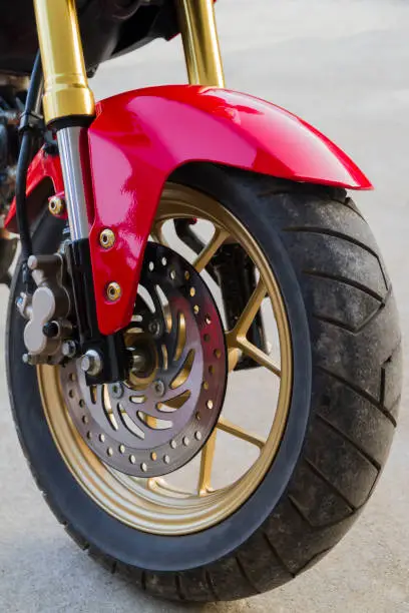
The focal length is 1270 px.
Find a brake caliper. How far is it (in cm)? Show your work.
Pixel: (46, 312)
Edges: (45, 363), (47, 255)
Apparent size = sqrt((47 - 45)^2 + (363 - 255)^2) = 108 px
Physical size ≈ 10.2 cm
Distance from the camera = focal length * physical size / apparent size = 1270 * 10.2 / 108 = 119.9 cm
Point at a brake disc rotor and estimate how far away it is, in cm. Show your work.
Pixel: (158, 375)
Edges: (126, 473), (190, 266)
Apparent size = sqrt((190 - 126)^2 + (473 - 266)^2) = 217 px
Physical size ≈ 20.6 cm
Distance from the camera = focal length * physical size / apparent size = 1270 * 20.6 / 217 = 120.6 cm
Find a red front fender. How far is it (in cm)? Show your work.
Pixel: (174, 143)
Edges: (94, 211), (293, 115)
Apparent size = sqrt((293 - 94)^2 + (211 - 115)^2) = 221 px
Physical size ≈ 19.8 cm
Distance from the camera = focal length * physical size / apparent size = 1270 * 19.8 / 221 = 113.8 cm
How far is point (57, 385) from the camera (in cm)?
135.4
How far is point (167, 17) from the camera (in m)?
1.30
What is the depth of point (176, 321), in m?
1.19
